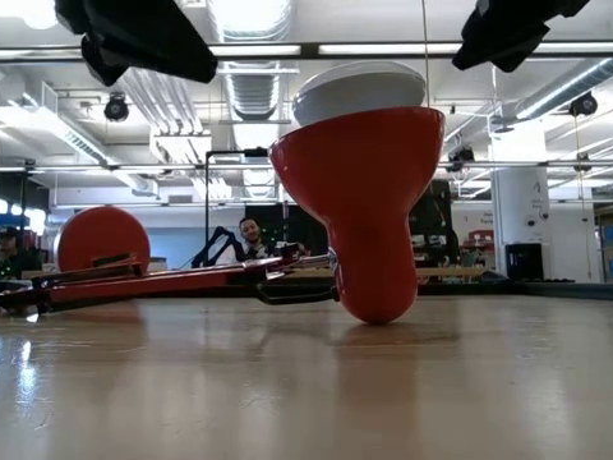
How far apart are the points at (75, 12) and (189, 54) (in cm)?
8.6
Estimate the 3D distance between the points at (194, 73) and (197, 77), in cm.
0.3
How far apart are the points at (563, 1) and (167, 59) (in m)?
0.262
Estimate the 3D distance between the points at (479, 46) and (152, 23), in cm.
22.2
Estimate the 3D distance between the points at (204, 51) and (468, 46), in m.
0.185
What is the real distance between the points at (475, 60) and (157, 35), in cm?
22.9
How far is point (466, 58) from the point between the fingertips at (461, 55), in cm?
0.9
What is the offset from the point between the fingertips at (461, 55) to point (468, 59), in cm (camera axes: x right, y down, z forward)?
0.7, 0.1, 0.5
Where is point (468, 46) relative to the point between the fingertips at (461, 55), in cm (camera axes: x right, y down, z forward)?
0.0, -0.2, -1.0
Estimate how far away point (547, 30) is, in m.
0.312
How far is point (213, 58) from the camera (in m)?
0.265
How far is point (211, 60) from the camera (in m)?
0.265
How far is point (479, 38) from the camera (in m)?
0.291
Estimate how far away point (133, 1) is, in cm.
24.8
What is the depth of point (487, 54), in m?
0.309
